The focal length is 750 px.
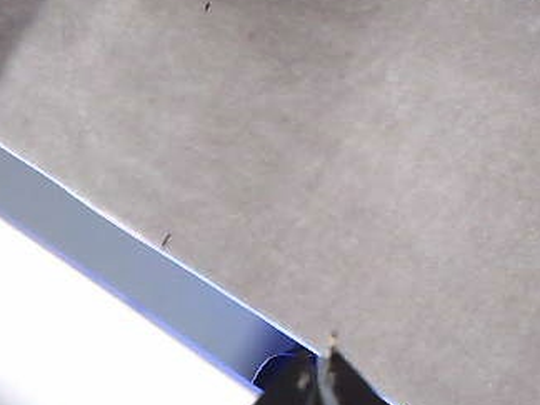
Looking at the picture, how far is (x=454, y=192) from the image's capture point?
398 millimetres

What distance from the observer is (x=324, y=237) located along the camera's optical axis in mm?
424

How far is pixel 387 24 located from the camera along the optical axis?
441mm

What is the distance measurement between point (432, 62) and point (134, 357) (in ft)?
0.911

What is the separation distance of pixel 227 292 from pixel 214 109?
4.67 inches

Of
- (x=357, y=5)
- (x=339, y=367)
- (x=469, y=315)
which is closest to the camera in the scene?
(x=339, y=367)

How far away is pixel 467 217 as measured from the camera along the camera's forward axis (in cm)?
39.1

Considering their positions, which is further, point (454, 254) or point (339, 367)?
point (454, 254)

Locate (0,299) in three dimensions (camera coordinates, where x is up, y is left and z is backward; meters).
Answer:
(-0.072, 0.197, -0.567)

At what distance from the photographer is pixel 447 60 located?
41.9 cm

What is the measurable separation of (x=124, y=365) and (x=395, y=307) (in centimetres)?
21.1

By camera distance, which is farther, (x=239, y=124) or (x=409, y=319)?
(x=239, y=124)

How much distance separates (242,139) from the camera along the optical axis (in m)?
0.465

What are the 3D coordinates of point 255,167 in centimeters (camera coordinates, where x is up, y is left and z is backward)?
(2.1, 0.8, -45.6)

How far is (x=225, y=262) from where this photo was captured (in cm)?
44.8

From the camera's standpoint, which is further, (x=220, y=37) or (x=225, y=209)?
(x=220, y=37)

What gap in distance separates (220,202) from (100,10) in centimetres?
18.1

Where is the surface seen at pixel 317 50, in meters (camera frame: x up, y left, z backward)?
(0.092, -0.029, -0.458)

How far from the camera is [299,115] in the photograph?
45.1 centimetres

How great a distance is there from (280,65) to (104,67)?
0.444 ft

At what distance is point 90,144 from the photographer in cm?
51.6

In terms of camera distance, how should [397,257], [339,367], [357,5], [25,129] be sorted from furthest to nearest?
[25,129] > [357,5] > [397,257] > [339,367]

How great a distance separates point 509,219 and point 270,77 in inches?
6.80
